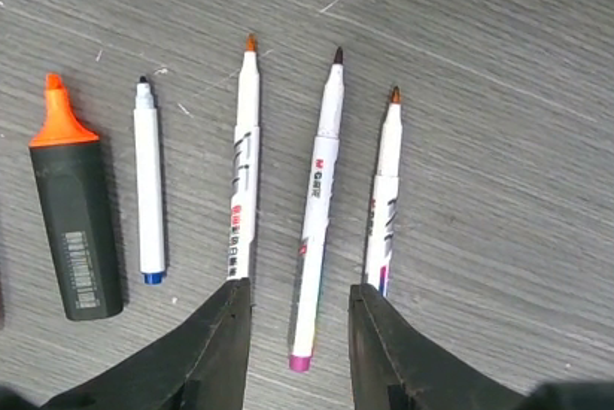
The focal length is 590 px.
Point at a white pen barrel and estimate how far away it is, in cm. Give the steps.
Position in the image: (146, 117)
Opposite edges: (146, 109), (153, 280)
Apparent size = sqrt((153 - 146)^2 + (280 - 109)^2) = 171 px
Real size: about 7.0 cm
Distance from the camera = focal length * real size / apparent size = 590 * 7.0 / 171 = 24.2 cm
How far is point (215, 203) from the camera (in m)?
0.247
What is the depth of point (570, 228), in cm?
25.3
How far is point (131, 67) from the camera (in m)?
0.237
